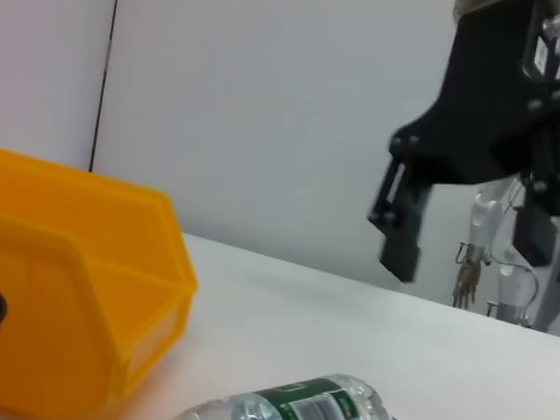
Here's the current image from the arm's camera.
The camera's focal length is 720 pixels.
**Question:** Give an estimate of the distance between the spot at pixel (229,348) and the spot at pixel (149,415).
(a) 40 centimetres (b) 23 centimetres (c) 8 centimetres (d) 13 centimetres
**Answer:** d

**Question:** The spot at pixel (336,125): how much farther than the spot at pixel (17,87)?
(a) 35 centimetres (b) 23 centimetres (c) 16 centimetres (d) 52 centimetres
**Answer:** c

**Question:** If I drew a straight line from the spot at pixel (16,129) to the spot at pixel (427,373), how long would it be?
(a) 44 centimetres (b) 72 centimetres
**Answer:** a

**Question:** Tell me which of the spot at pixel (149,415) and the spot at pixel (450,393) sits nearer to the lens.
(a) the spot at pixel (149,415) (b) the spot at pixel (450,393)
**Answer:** a

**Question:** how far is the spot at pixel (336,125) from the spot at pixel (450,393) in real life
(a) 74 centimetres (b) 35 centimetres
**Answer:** b

